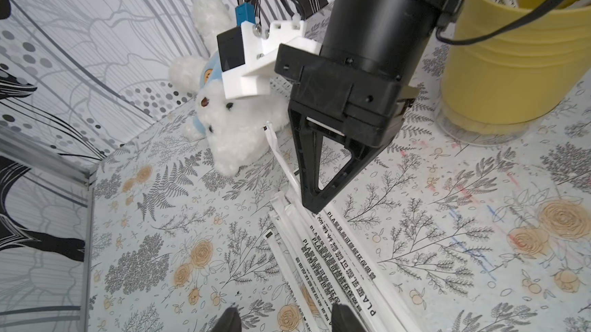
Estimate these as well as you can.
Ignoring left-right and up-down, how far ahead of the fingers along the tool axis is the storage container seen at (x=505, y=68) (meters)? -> around 0.154 meters
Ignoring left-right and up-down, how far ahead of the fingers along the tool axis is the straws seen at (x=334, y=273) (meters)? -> around 0.131 meters
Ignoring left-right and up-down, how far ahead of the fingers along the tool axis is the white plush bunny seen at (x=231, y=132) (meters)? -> around 0.255 meters
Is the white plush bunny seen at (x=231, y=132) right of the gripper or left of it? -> left
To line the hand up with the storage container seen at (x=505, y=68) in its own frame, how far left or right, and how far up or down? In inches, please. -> right 7.4 inches, then up 3.3 inches
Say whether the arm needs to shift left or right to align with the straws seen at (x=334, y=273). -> right
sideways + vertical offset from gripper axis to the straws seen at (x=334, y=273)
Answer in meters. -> right 0.058 meters, then down 0.116 meters
